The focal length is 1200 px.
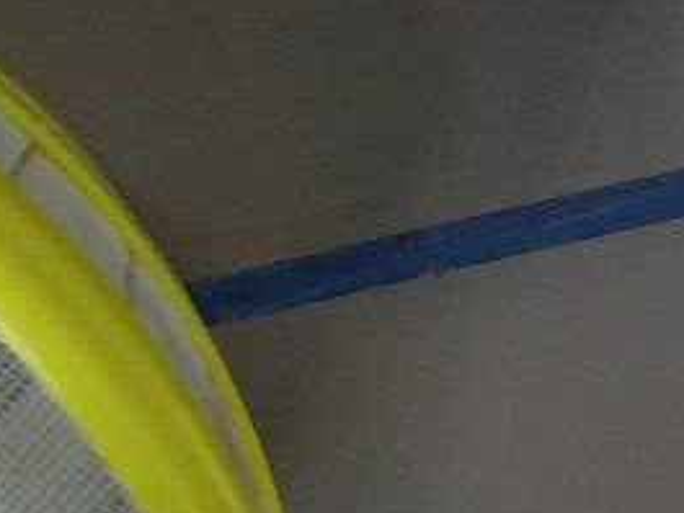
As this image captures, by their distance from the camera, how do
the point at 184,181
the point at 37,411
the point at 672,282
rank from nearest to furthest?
the point at 37,411 → the point at 184,181 → the point at 672,282

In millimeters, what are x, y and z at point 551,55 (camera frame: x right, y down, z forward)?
(40, -39, 241)

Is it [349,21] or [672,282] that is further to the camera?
[672,282]

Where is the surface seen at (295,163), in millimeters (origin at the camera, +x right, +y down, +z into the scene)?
(-9, -18, 234)

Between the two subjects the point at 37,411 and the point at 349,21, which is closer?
the point at 37,411

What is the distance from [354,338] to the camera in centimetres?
24.5

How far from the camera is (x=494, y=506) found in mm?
261

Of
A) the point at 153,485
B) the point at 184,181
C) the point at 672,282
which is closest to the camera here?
the point at 153,485

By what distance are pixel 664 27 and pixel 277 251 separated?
8.7 centimetres

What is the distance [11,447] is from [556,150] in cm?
13.6

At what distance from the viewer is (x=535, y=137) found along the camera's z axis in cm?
24.4

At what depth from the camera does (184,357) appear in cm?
12.9

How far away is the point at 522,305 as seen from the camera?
252 mm

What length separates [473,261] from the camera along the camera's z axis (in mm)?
247

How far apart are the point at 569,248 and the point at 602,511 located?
0.197ft

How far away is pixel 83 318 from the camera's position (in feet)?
0.355

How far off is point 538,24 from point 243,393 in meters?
0.092

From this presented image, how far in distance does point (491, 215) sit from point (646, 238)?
34mm

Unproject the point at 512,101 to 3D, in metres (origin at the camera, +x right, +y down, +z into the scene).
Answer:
(0.033, -0.030, 0.242)

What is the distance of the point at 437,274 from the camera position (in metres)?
0.246

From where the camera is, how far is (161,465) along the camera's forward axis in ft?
0.363

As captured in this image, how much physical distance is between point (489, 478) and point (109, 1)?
0.126 metres
